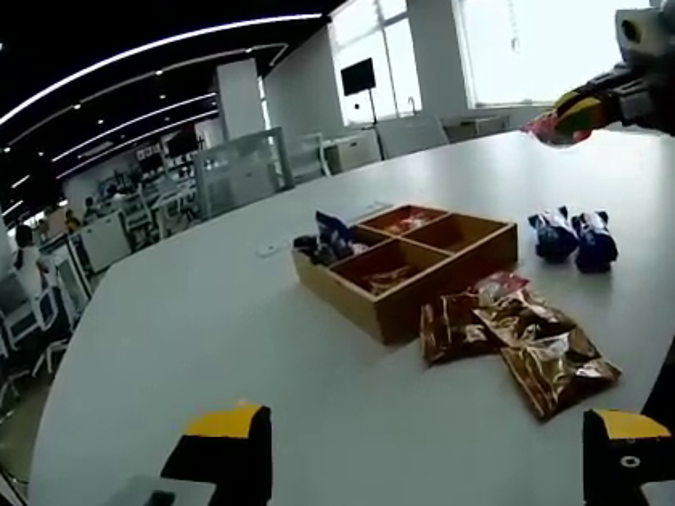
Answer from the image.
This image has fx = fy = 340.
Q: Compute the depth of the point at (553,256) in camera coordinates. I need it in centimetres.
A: 33 centimetres
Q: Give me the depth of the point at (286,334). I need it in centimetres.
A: 35 centimetres
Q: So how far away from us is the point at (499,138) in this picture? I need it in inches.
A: 56 inches
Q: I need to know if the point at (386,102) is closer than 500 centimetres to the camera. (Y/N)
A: Y
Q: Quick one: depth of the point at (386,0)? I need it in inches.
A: 120 inches
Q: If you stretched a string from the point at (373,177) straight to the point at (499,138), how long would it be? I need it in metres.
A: 0.82 metres
